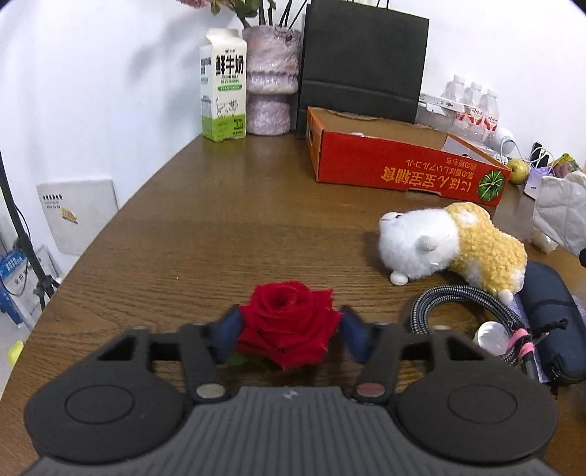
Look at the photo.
Which is nearer to us in this shot, the point at (288,171) or the red fabric rose located at (288,323)?

the red fabric rose located at (288,323)

How far do you reckon the point at (395,228) is from the red fabric rose located at (288,323) in cm?

about 11.8 centimeters

The point at (257,464) and the point at (364,196): distance in cm?

about 32.1 centimeters

Depth reading at the point at (257,464) in cm?

about 3.7 centimeters

For the point at (364,196) and the point at (143,336), whose distance to the camera is larger?

the point at (364,196)

